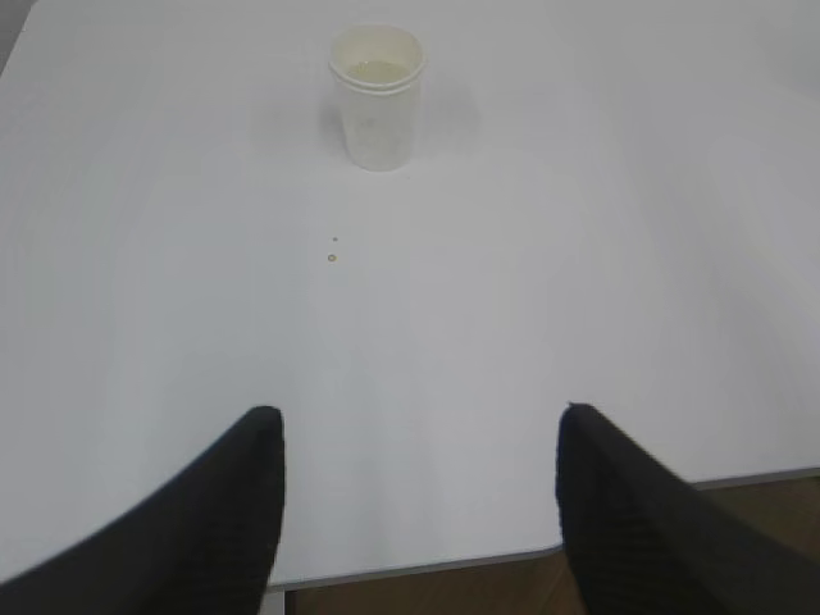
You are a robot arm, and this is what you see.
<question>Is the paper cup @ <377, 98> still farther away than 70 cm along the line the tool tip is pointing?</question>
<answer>Nope.</answer>
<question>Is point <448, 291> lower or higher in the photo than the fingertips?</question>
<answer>Higher.</answer>
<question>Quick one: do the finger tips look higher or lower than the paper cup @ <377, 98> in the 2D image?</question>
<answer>Lower.</answer>
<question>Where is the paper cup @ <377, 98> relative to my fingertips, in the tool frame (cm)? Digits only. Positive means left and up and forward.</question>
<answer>+2.7, +3.8, +34.9</answer>
